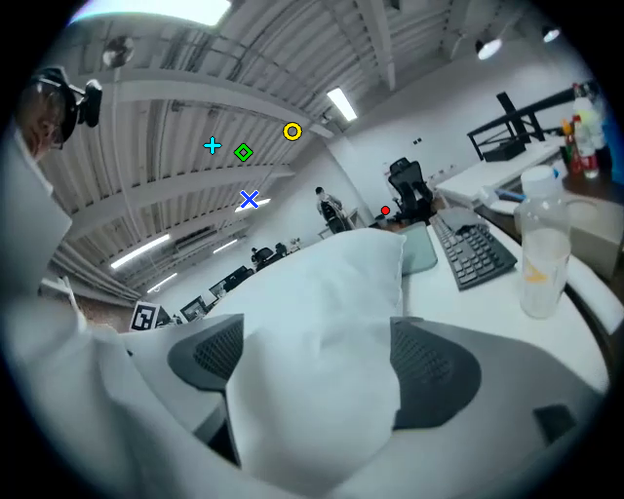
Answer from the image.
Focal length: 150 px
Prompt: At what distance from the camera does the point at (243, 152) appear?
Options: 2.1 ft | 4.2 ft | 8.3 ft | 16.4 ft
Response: 8.3 ft

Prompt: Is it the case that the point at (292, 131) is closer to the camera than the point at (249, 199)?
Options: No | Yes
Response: Yes

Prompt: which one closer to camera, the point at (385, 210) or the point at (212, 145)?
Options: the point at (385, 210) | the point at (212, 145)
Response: the point at (212, 145)

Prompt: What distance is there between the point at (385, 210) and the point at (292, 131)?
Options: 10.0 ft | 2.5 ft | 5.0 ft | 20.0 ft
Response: 10.0 ft

